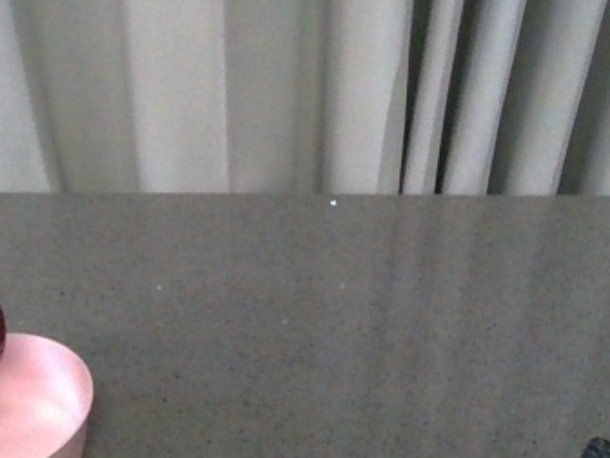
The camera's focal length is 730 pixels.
- When you look at this picture and think about how far things are from the camera, which would you say is nearer, pixel [512, 211] or pixel [472, 349]?
a: pixel [512, 211] b: pixel [472, 349]
- b
- Pixel [607, 213] closer than pixel [380, 360]?
a: No b: Yes
- a
- Looking at this photo, what's the depth of pixel [550, 71]?
a: 26.5 inches b: 46.6 inches c: 15.1 inches
- a
- Give me the range from the camera to pixel [531, 326].
a: 21.5 inches b: 13.1 inches
- a
- depth of pixel [320, 20]
a: 14.7 inches b: 45.2 inches c: 25.8 inches
- c
- What is the distance between pixel [380, 360] and pixel [550, 71], measured point to point?
a: 20.6 inches b: 13.0 inches
- b
- How far is pixel [512, 211] to pixel [320, 20]?
a: 19.9 inches b: 10.1 inches
- b
